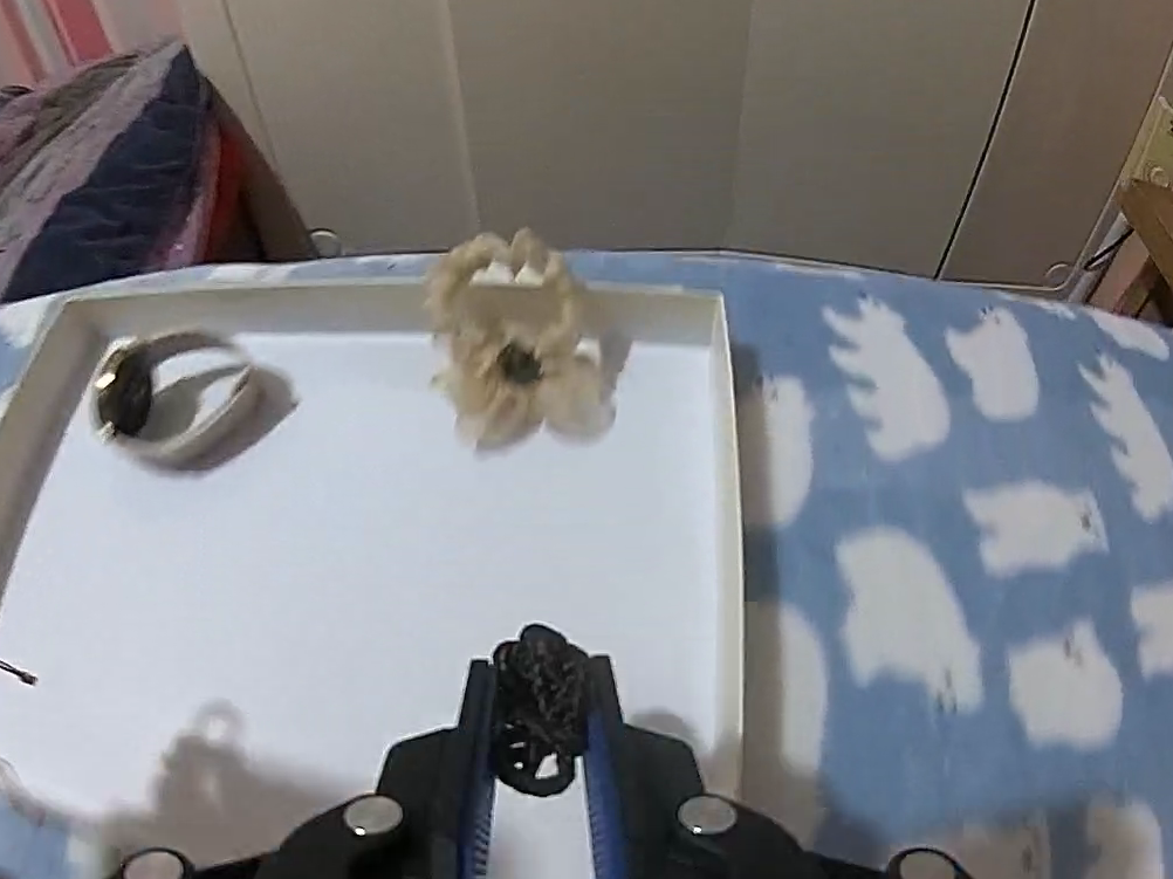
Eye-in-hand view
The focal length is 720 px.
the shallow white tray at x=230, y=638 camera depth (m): 0.257
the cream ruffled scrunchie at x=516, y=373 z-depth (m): 0.289
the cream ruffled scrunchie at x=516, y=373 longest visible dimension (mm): 80
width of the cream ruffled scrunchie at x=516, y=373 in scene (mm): 55
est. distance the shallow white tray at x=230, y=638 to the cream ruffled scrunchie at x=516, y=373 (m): 0.155
